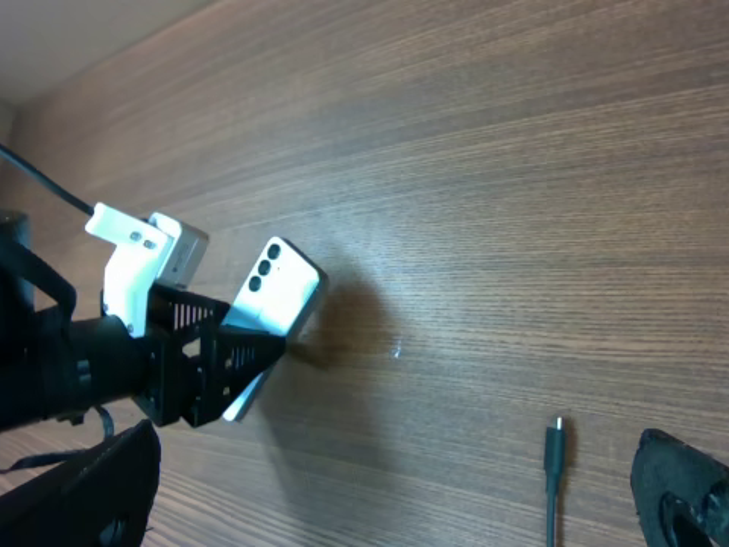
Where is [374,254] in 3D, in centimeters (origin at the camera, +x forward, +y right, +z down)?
(36.3, 0.8, -1.4)

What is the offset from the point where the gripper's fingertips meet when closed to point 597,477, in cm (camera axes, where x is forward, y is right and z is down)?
(15.3, 11.6, 7.2)

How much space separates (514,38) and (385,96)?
10.7 cm

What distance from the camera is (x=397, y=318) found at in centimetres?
33.9

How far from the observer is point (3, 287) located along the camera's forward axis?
25.7 centimetres

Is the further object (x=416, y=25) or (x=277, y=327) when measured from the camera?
(x=416, y=25)

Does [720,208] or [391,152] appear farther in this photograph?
[391,152]

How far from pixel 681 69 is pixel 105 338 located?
364 mm

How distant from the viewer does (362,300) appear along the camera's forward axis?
1.183ft

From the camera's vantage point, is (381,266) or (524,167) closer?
(524,167)

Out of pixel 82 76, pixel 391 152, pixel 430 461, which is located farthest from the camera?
pixel 82 76

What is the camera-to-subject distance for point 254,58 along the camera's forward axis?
1.655 feet

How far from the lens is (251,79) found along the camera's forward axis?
0.500 m

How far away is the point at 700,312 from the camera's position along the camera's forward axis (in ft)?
0.775

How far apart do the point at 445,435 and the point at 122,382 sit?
195 mm

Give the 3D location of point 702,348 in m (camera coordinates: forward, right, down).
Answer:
(0.233, 0.168, 0.037)

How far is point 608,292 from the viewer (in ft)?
0.865

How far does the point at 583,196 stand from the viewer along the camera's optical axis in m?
0.282

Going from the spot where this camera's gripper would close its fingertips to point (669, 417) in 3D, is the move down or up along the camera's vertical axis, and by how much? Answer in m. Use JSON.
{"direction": "down", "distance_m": 0.037}

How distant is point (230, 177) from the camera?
0.484 meters

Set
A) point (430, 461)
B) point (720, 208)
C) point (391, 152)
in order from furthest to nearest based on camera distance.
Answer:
point (391, 152) > point (430, 461) > point (720, 208)

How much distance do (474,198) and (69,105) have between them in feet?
2.271

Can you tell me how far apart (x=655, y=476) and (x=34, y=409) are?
299 millimetres

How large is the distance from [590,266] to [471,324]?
7.9 centimetres

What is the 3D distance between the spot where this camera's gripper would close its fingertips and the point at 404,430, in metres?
0.234

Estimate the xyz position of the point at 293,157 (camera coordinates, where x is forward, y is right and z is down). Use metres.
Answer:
(0.438, -0.061, -0.102)

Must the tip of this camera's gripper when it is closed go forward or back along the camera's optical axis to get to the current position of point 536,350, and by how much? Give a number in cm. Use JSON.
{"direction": "forward", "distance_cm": 18.5}
